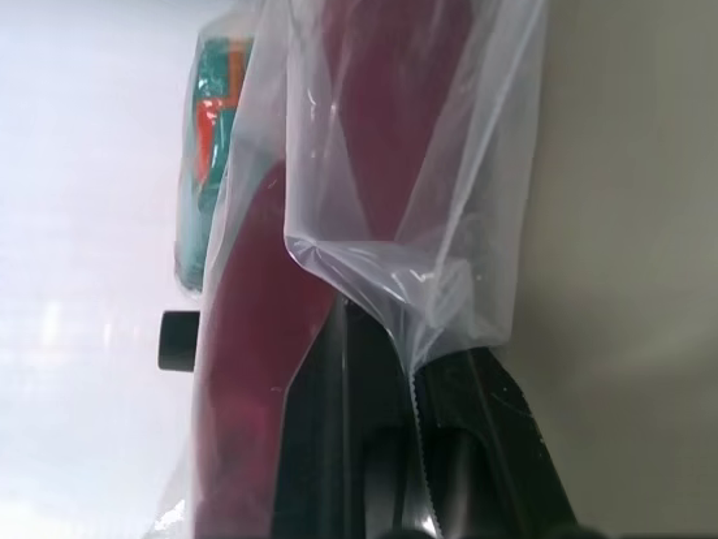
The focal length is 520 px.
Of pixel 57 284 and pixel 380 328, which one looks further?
pixel 57 284

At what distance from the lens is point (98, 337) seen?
1.984ft

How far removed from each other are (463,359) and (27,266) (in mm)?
699

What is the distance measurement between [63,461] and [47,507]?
4.5 centimetres

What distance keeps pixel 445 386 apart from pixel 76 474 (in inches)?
23.48

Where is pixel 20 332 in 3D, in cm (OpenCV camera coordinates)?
(-39.9, 7.5, 58.7)

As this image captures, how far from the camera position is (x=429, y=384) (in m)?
0.071

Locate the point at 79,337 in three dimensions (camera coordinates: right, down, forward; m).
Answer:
(-0.334, 0.082, 0.600)

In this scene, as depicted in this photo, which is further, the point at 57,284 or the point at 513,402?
the point at 57,284

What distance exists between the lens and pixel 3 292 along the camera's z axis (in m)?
0.602

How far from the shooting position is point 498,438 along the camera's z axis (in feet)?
0.216

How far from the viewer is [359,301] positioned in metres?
0.077

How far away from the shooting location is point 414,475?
69 mm

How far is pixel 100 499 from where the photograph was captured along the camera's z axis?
530 millimetres

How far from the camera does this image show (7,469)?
0.523 meters

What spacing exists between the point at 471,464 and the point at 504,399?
0.010 meters

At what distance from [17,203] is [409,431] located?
0.751m

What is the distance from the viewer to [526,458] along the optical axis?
6.4cm

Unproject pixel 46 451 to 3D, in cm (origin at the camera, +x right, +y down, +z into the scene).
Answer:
(-33.7, 19.6, 53.8)
